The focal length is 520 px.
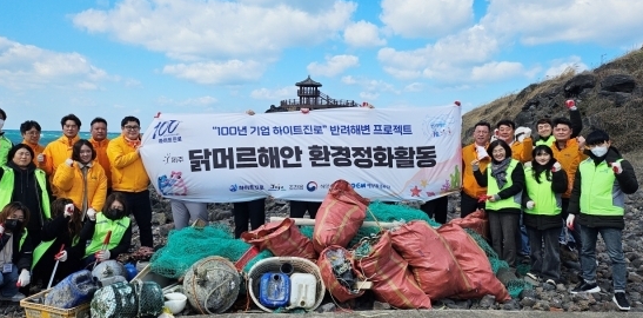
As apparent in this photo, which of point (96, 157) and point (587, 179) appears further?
point (96, 157)

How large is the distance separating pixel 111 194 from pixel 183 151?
1160mm

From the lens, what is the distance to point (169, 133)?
22.2 feet

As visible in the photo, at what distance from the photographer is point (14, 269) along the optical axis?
5217mm

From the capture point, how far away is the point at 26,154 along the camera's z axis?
5568 millimetres

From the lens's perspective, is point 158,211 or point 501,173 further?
point 158,211

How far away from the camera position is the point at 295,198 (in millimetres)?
6784

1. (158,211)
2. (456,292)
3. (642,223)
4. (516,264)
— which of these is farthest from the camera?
(158,211)

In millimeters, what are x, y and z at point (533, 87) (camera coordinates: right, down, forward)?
(13770, -4632, 34240)

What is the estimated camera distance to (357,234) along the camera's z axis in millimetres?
5817

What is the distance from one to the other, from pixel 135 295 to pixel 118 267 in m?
1.10

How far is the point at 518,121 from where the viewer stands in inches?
1099

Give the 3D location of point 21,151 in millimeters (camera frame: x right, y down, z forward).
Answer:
(-3274, -83, 5540)

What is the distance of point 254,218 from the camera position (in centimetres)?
688

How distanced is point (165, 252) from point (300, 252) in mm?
1448

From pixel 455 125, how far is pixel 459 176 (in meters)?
0.68

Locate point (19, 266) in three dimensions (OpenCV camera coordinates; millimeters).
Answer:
(-3117, 1110, 5230)

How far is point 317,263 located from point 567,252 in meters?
3.58

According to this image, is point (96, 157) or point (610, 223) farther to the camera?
point (96, 157)

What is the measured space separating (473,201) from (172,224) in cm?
617

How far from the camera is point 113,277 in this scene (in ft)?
16.1

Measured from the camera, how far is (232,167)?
22.1 ft

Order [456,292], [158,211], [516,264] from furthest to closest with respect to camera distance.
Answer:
1. [158,211]
2. [516,264]
3. [456,292]
